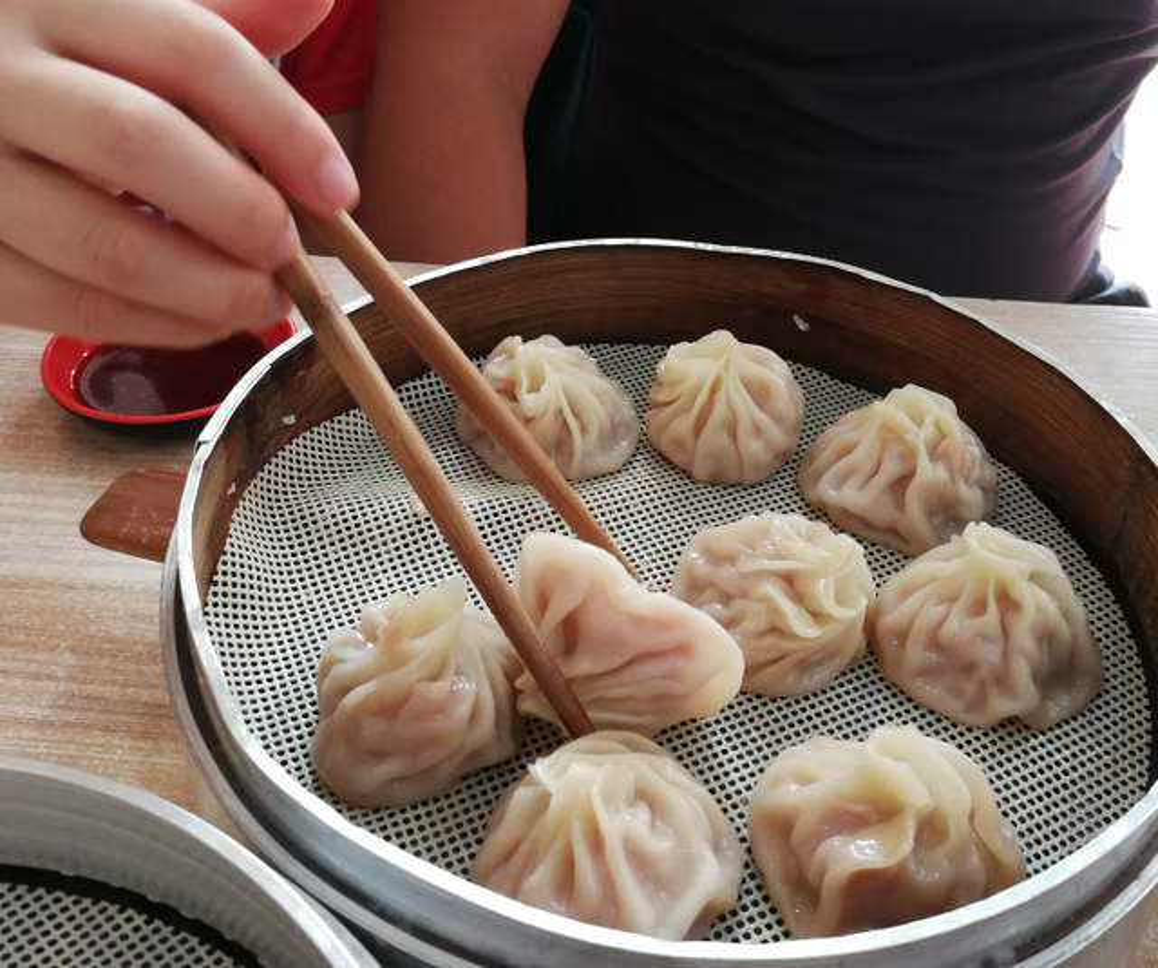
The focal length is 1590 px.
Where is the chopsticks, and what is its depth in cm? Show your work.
Location: (427, 482)
Opposite edges: (294, 265), (583, 735)
Size in pixels = √((583 − 294)² + (735 − 265)²) = 552 px
Physical size ≈ 12.3 cm
Depth = focal length × physical size / size in pixels = 1590 × 12.3 / 552 = 35.4 cm
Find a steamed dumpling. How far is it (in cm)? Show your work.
Location: (616, 842)
Opposite edges: (493, 816), (742, 867)
Size in pixels = √((742 − 493)² + (867 − 816)²) = 254 px
Physical size ≈ 5.7 cm
Depth = focal length × physical size / size in pixels = 1590 × 5.7 / 254 = 35.7 cm
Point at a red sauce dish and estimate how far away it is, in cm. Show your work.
Location: (152, 377)
Opposite edges: (46, 388), (295, 332)
Size in pixels = √((295 − 46)² + (388 − 332)²) = 255 px
Physical size ≈ 8.3 cm
Depth = focal length × physical size / size in pixels = 1590 × 8.3 / 255 = 51.8 cm
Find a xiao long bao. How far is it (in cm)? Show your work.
Location: (878, 835)
Opposite edges: (748, 835), (1012, 831)
Size in pixels = √((1012 − 748)² + (835 − 831)²) = 264 px
Physical size ≈ 6.0 cm
Depth = focal length × physical size / size in pixels = 1590 × 6.0 / 264 = 36.1 cm
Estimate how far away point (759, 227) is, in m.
0.604
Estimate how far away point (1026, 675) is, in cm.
40.1
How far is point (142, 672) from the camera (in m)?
0.433
